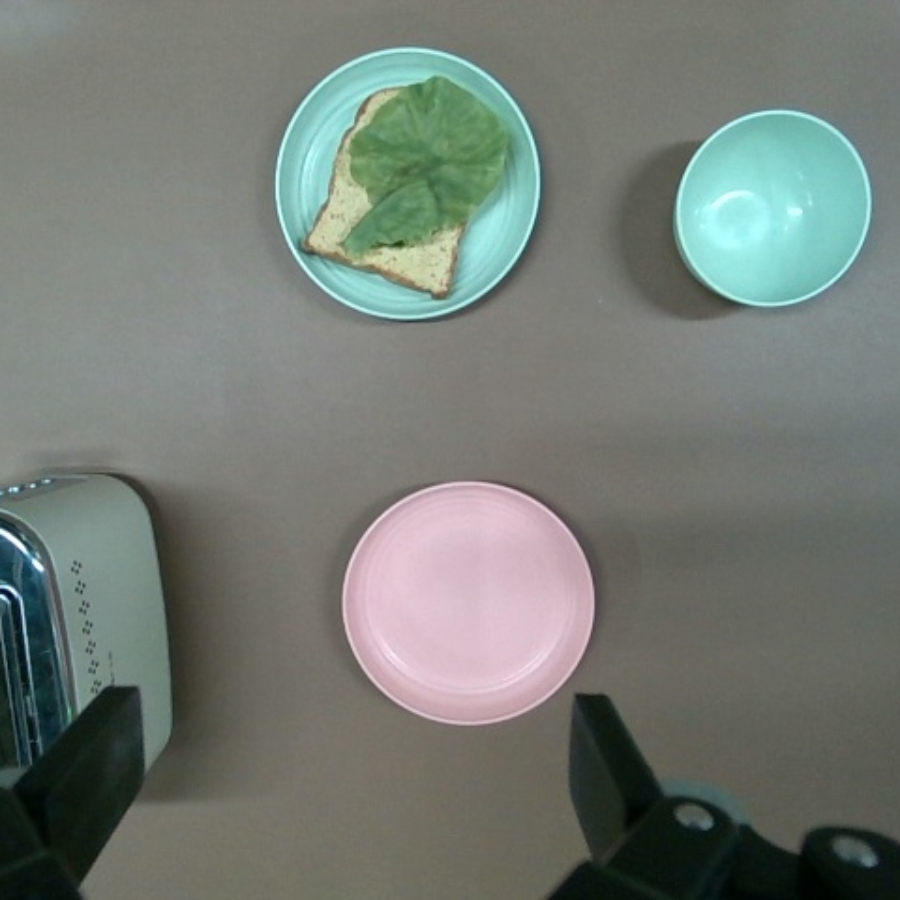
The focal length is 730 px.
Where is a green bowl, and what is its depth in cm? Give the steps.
Pixel: (773, 209)
Edge pixels: (674, 209), (872, 209)
Span in pixels = 872 - 674 = 198 px
Physical span ≈ 13.5 cm
Distance = focal length · physical span / span in pixels = 730 · 13.5 / 198 = 49.8 cm
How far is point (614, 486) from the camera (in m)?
0.584
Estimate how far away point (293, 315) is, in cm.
57.7
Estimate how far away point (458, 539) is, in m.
0.590
